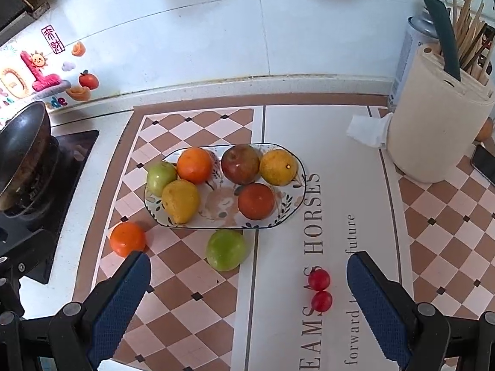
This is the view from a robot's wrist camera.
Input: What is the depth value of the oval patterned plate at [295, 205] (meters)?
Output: 0.399 meters
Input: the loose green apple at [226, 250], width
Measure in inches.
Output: 2.5 inches
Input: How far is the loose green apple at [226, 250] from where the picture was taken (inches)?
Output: 13.9 inches
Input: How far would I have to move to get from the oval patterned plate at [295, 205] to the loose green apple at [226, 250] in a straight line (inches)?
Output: 4.9 inches
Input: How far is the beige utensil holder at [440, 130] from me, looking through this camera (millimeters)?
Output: 307 millimeters
